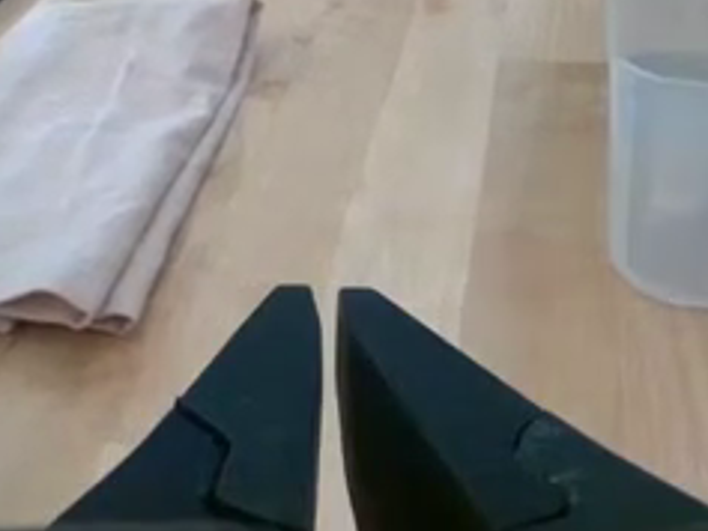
What distance separates the surface at (422, 201) from the surface at (19, 225)?

approx 151 mm

From where the camera sits, does the surface at (180, 4) lie nearer than the surface at (422, 201)? (yes/no)

No.

I want the depth gap: how far behind the surface at (237, 368) is the surface at (270, 22)?

Depth difference is 423 mm.

How far does the camera sit from the surface at (19, 225)?

About 345 mm.

which is nearer, the surface at (37, 153) or the surface at (631, 299)

Going with the surface at (631, 299).

need distance the surface at (631, 299) to the surface at (237, 368)

258 mm or so.

